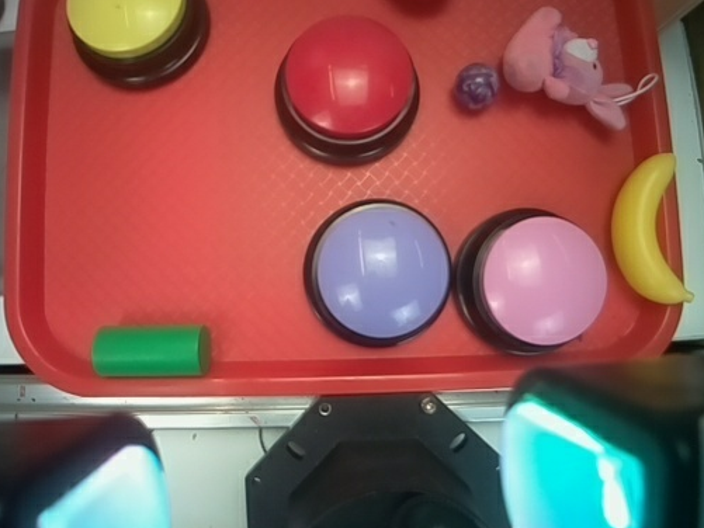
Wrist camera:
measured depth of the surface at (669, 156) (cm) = 27.7
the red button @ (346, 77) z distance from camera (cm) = 25.3
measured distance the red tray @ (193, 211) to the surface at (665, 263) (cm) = 28.8
